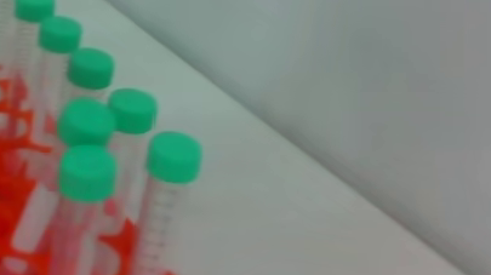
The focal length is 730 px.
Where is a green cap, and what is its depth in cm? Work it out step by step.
Pixel: (173, 150)
Opposite edges: (148, 158), (200, 158)
Span in pixels = 200 - 148 = 52 px
Actual span ≈ 1.9 cm
Depth = focal length * actual span / span in pixels = 730 * 1.9 / 52 = 26.7 cm
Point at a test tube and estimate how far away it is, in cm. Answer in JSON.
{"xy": [87, 167], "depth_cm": 24.0}
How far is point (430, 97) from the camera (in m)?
0.444
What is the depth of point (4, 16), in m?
0.396
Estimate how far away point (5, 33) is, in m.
0.398
